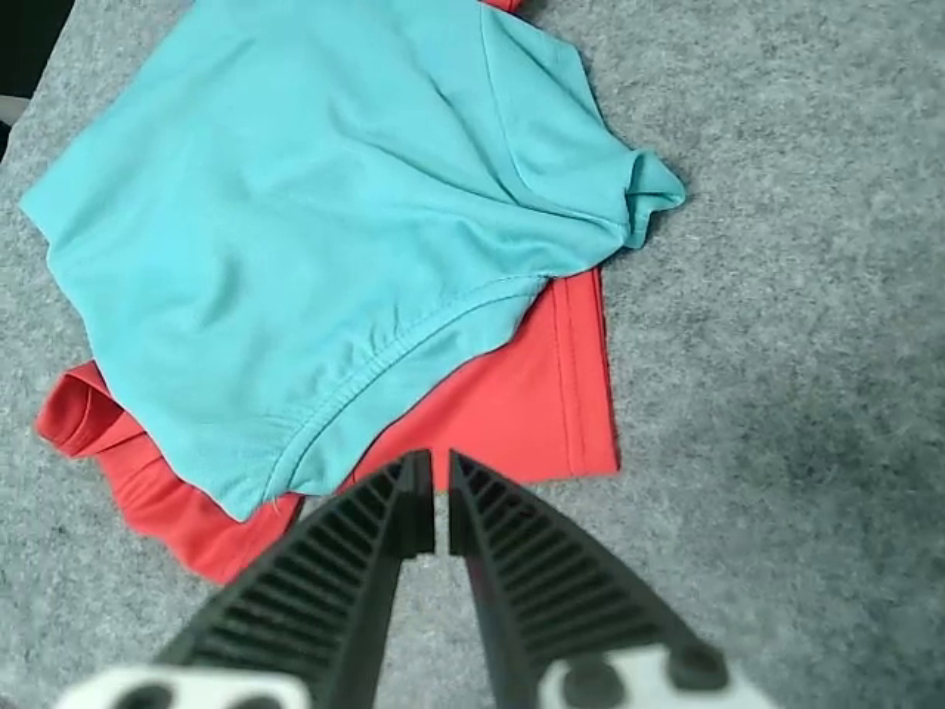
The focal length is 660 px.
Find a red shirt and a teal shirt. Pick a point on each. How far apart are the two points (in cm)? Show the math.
Red shirt: at (508, 420), depth ≈ 26.2 cm
Teal shirt: at (324, 222), depth ≈ 29.3 cm
Difference across the image ≈ 11.6 cm
Depth difference = 29.3 − 26.2 = 3.1 cm
Total distance = √(difference across the image² + depth difference²) = √(11.6² + 3.1²) = 12.0 cm
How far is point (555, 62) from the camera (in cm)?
28.6
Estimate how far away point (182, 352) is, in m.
0.274
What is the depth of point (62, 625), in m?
0.305
